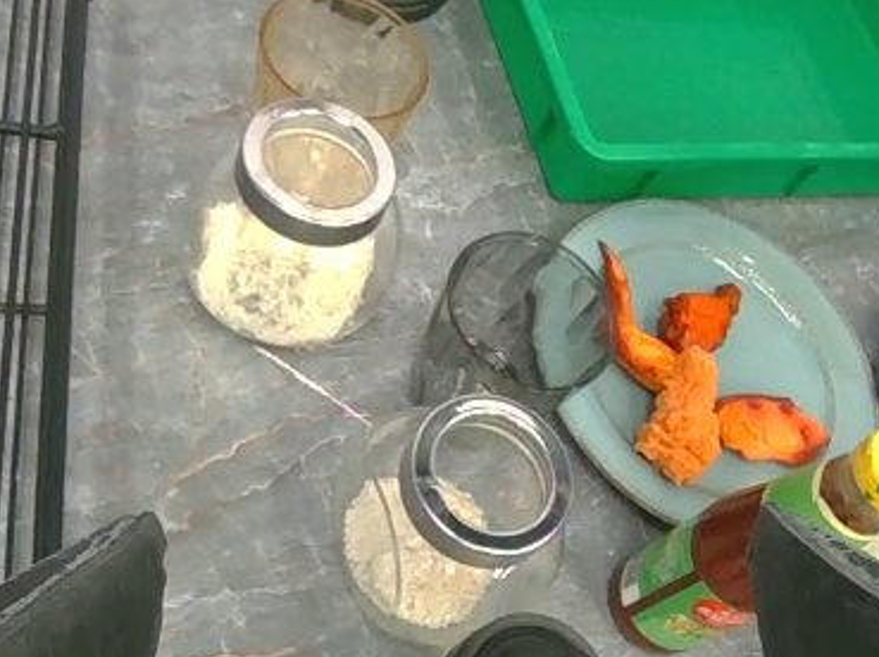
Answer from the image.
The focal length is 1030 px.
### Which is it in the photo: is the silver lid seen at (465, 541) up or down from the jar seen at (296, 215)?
down

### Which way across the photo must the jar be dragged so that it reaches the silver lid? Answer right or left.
right

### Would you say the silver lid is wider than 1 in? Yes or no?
yes

